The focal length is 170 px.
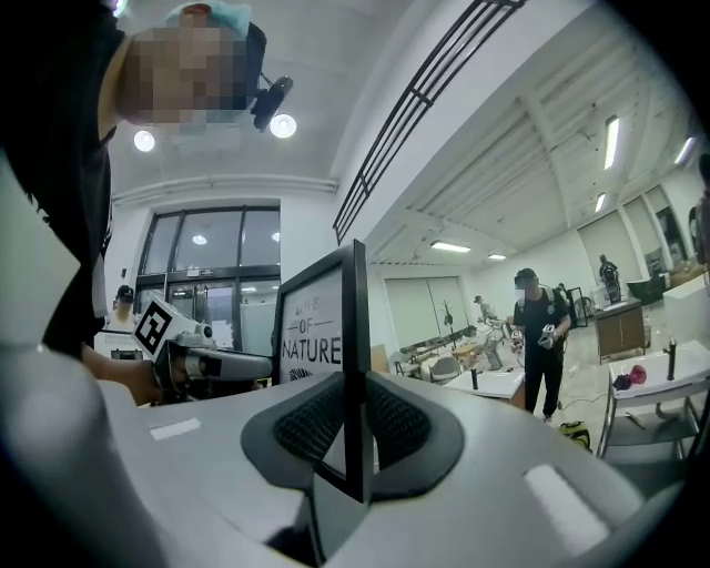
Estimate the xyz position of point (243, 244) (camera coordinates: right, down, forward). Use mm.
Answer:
(-2572, -1056, 3418)

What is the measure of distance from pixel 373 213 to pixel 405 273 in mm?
2836

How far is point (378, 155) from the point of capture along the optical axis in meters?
2.097

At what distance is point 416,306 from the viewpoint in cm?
464.0

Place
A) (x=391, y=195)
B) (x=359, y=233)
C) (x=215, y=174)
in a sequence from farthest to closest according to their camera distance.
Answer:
(x=215, y=174)
(x=359, y=233)
(x=391, y=195)

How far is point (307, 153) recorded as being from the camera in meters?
3.379

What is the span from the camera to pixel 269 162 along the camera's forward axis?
3.296 m

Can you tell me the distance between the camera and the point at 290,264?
3437 mm

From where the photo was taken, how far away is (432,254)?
4.156 metres

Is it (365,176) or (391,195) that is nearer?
(391,195)

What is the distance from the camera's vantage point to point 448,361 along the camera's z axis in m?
2.212

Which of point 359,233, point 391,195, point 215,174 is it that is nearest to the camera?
point 391,195

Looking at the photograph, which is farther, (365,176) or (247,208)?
(247,208)

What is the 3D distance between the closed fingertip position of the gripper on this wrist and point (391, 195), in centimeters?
201.7

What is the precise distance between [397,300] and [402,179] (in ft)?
10.876

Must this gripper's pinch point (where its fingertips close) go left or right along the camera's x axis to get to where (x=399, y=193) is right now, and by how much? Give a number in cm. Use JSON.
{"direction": "right", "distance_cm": 48.7}

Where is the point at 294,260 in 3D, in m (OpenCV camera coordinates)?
(-1.295, -0.647, 3.493)

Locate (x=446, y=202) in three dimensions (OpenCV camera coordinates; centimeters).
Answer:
(135.1, -128.2, 211.0)

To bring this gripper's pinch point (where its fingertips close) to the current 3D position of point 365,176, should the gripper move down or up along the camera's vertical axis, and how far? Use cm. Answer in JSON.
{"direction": "up", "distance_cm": 196.3}

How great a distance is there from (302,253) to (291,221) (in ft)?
2.984

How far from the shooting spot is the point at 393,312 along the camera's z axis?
4263mm

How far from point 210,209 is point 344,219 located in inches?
140.50

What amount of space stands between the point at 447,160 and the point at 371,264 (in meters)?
3.115

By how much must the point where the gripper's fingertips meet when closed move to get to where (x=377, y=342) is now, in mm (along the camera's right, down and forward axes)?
(544, 1142, 3600)

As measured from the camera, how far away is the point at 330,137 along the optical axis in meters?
3.074

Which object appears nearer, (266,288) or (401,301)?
(266,288)

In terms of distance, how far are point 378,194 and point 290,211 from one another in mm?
2730
